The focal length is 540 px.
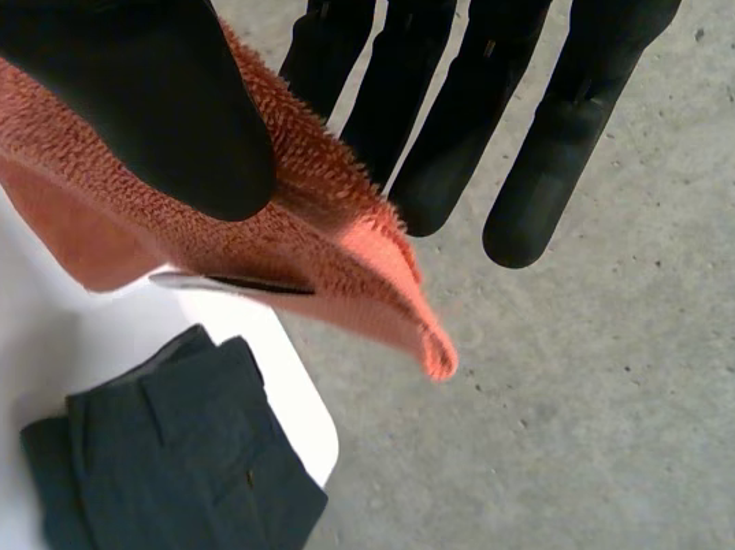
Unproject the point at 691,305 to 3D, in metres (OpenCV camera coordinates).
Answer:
(0.371, 0.035, 0.628)

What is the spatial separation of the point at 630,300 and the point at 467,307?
189 mm

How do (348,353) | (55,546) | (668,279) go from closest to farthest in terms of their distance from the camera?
1. (55,546)
2. (668,279)
3. (348,353)

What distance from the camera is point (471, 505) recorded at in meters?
0.762

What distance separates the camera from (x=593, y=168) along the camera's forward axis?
0.616 metres

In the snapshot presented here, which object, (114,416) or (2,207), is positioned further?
(2,207)

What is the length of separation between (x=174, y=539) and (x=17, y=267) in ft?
0.789

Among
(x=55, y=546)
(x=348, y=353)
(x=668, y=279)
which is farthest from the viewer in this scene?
(x=348, y=353)

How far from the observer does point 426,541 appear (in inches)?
31.25

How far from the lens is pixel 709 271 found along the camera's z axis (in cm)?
61.5

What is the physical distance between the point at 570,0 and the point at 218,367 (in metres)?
0.528

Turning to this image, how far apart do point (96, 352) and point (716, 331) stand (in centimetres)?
65.3

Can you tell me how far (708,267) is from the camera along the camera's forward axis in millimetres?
614

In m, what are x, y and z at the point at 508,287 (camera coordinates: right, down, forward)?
(0.173, 0.015, 0.674)

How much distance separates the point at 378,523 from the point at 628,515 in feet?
1.107

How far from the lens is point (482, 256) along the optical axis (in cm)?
67.2

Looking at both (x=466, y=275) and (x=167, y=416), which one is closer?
(x=167, y=416)

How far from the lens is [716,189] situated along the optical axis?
1.944 feet

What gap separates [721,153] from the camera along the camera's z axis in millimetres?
583

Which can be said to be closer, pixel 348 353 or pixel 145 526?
pixel 145 526

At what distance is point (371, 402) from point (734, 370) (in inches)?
17.31

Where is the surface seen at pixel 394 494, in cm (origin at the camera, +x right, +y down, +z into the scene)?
(3.9, 31.4, 78.7)

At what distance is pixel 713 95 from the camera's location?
22.44 inches
